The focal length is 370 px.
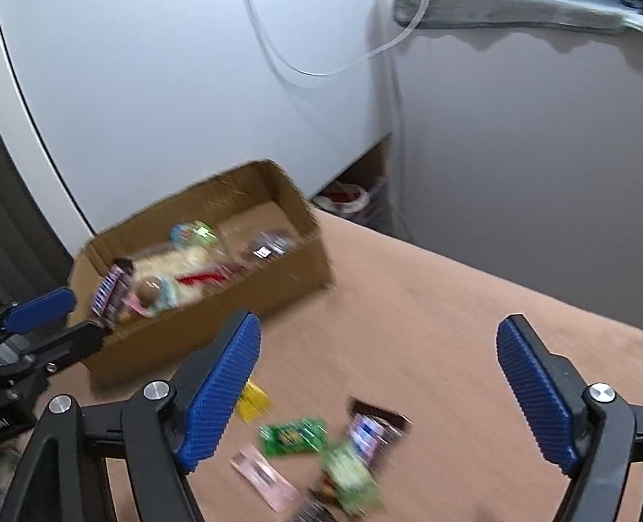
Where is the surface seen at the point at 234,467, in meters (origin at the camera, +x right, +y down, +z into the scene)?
(-0.069, 0.152, 0.234)

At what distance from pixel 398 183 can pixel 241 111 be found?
0.500 m

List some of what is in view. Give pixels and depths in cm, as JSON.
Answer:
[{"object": "dark bar", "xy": [376, 430], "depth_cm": 21.9}, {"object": "green packet", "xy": [293, 436], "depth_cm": 24.0}, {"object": "green bag", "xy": [352, 478], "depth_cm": 19.4}, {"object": "pink strip", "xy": [263, 481], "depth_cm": 22.1}]

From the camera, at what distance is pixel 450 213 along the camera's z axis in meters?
0.826

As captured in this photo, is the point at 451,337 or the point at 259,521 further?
the point at 451,337

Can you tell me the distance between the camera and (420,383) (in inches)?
9.94

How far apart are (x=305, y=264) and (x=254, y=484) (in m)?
0.181

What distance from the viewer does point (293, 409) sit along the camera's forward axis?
0.856ft

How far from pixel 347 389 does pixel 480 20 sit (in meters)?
0.594

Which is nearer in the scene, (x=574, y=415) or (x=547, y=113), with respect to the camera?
(x=574, y=415)

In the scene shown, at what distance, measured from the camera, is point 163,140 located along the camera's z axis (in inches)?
16.50

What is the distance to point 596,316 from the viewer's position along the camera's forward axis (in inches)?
9.47

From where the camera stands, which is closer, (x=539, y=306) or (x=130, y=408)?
(x=130, y=408)

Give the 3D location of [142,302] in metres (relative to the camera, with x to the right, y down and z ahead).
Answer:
(-0.167, 0.042, 0.310)

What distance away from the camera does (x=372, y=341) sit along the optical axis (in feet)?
0.942

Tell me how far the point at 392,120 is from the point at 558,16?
1.416 feet

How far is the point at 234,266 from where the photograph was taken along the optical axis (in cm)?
32.1

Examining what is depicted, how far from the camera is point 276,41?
47.4 cm
